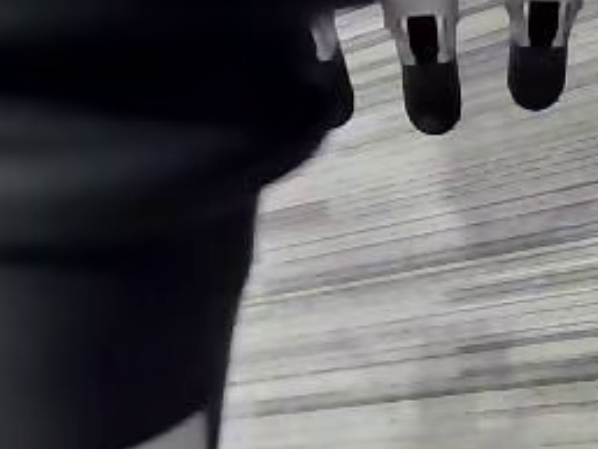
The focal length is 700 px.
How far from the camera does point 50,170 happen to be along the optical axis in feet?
0.155

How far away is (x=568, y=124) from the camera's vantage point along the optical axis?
629 millimetres

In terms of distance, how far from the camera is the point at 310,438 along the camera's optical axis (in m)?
0.775

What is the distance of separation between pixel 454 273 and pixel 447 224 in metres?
0.050

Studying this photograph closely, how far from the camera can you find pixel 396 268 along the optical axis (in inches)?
28.56

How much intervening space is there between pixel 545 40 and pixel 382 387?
61.5 centimetres

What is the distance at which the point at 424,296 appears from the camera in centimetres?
70.6

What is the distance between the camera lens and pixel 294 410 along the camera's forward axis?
0.789m

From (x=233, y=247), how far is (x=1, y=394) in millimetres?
20

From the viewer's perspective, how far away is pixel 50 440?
0.224ft

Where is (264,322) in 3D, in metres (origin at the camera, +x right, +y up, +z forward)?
(-0.038, -0.110, 0.818)

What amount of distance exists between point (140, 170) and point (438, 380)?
68.1 centimetres

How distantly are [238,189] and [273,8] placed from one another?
0.041ft

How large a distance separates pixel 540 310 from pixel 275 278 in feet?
1.007

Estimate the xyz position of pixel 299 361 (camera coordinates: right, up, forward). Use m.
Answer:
(0.001, -0.151, 0.789)

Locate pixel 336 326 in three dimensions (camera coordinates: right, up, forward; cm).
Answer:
(4.0, -11.0, 76.3)

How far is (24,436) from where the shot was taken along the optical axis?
68 millimetres

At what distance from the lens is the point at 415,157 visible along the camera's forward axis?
71.8 centimetres
